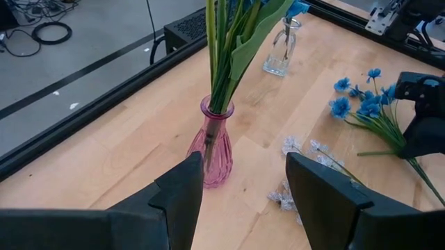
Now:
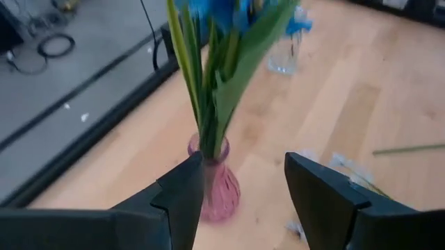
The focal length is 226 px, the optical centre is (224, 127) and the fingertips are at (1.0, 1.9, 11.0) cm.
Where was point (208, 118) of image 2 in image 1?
[222, 78]
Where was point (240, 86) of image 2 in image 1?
[254, 48]
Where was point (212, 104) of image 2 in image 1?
[229, 63]
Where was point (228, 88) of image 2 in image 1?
[245, 48]
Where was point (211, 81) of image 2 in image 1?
[229, 46]
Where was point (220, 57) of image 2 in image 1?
[240, 26]
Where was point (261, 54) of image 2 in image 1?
[275, 21]
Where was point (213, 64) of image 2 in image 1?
[235, 32]
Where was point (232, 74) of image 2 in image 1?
[250, 36]
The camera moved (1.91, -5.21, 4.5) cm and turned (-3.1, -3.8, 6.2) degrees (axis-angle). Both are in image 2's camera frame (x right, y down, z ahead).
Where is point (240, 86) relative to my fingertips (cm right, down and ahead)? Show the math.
Same point in image 1: (254, 48)
Lens distortion: small
Without the rotation = (254, 48) rotated by (3.1, 3.8, -6.2) degrees = (260, 29)
Disparity in y = 29 - 86 = -57 px
Pixels from centre = 29 - 127 = -98 px
Depth = (focal length * move down - pixels from centre * move ahead) / disparity = (226 * (-5.21) - (-98) * 4.5) / (-57) = (-1177.46 - (-441)) / (-57) = -736.46 / (-57) = 12.9 cm
Right of the camera = (x - centre x) * depth / focal length = (240 - 224) * 12.9 / 226 = 0.9 cm
Down from the camera = (y - centre y) * depth / focal length = (86 - 127) * 12.9 / 226 = -2.3 cm
From the fingertips = (right, down, depth) - fingertips = (0.9, -2.3, 12.9) - (1.0, 1.9, 11.0) = (-0.1, -4.2, 1.9) cm
Would the fingertips close on that exact spot? no
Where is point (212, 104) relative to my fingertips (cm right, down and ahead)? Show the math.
Same point in image 1: (229, 63)
Lens distortion: small
Without the rotation = (229, 63) rotated by (3.1, 3.8, -6.2) degrees = (236, 48)
Disparity in y = 48 - 104 = -56 px
Pixels from centre = 48 - 127 = -79 px
Depth = (focal length * move down - pixels from centre * move ahead) / disparity = (226 * (-5.21) - (-79) * 4.5) / (-56) = (-1177.46 - (-355.5)) / (-56) = -821.96 / (-56) = 14.7 cm
Right of the camera = (x - centre x) * depth / focal length = (212 - 224) * 14.7 / 226 = -0.8 cm
Down from the camera = (y - centre y) * depth / focal length = (104 - 127) * 14.7 / 226 = -1.5 cm
From the fingertips = (right, down, depth) - fingertips = (-0.8, -1.5, 14.7) - (1.0, 1.9, 11.0) = (-1.8, -3.4, 3.7) cm
Would the fingertips close on that exact spot? no
